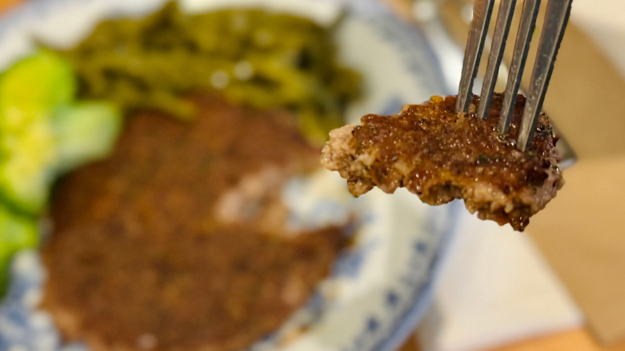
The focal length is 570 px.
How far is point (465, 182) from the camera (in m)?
0.134
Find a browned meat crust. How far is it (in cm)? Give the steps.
Pixel: (450, 159)
Edges: (328, 142), (561, 174)
Size in the image = √((561 - 328)² + (174 - 142)²) = 235 px
Physical size ≈ 5.6 cm
Distance from the camera = focal length × physical size / size in the image = 570 × 5.6 / 235 = 13.6 cm
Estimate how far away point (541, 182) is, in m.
0.132
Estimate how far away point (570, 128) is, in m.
0.157
